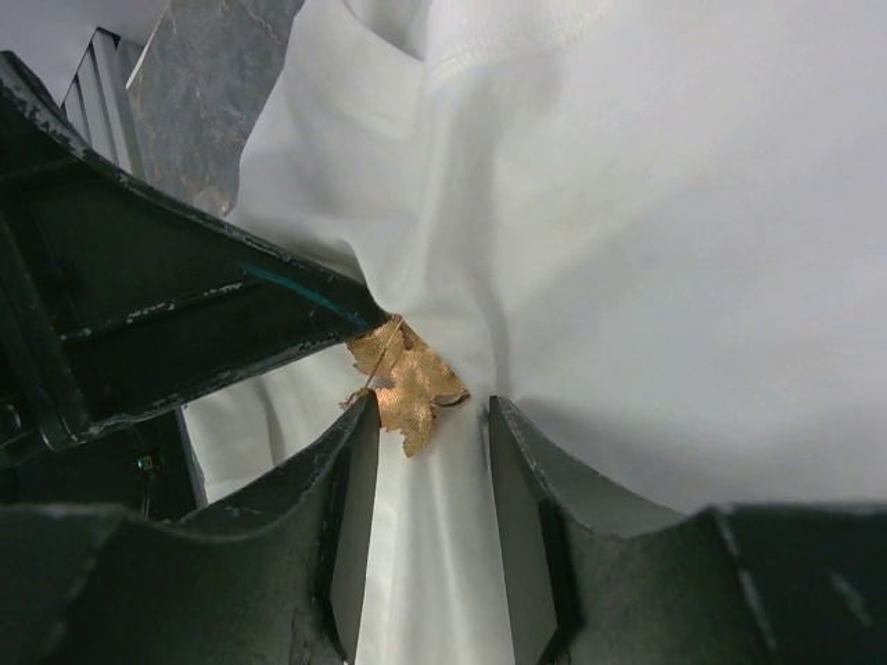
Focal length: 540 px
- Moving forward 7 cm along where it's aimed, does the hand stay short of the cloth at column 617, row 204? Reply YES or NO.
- NO
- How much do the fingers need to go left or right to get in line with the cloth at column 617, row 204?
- 4.7 cm to the right
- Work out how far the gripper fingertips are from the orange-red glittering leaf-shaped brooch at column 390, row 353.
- 2.5 cm
